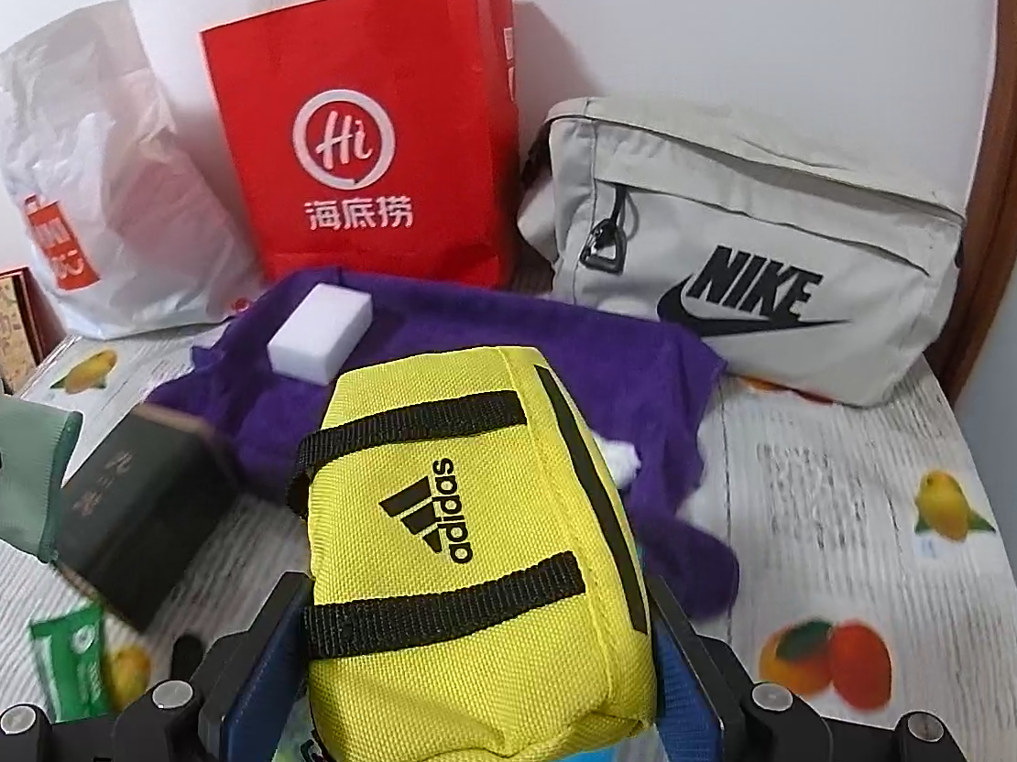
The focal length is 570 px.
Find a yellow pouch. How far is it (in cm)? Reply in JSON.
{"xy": [478, 618], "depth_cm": 9.7}
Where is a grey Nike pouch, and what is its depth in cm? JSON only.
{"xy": [814, 267], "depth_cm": 32.2}
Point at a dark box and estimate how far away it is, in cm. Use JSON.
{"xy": [158, 486], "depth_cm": 27.4}
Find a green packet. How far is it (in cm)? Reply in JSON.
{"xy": [66, 644], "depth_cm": 25.9}
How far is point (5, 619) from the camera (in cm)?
27.3
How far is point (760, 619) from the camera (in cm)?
25.7
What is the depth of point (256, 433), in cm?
37.6
